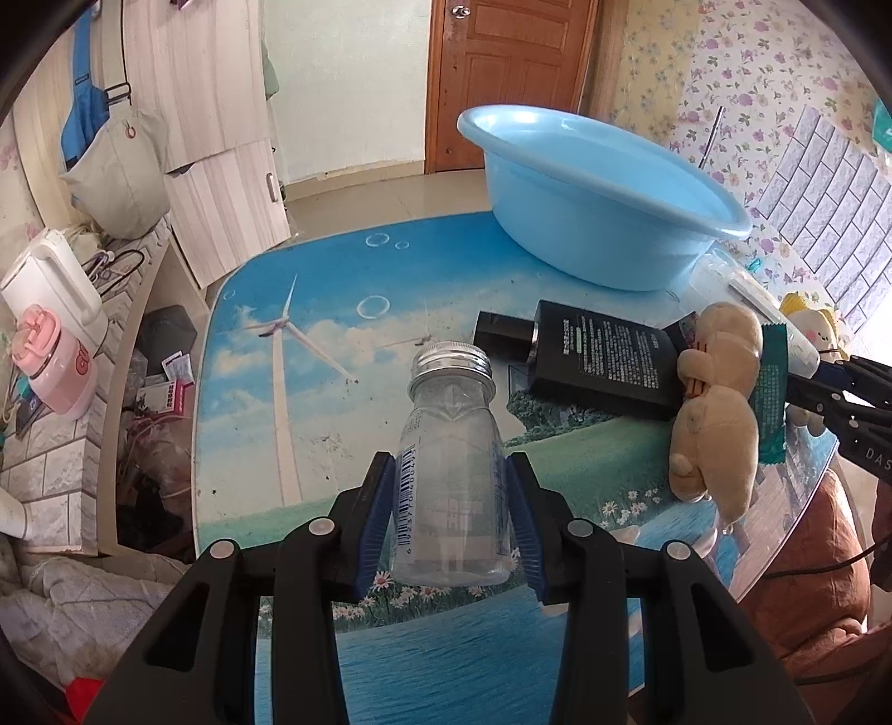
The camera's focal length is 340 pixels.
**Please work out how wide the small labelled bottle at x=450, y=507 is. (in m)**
approx. 0.033 m

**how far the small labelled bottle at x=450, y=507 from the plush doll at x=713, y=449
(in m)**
approx. 0.122 m

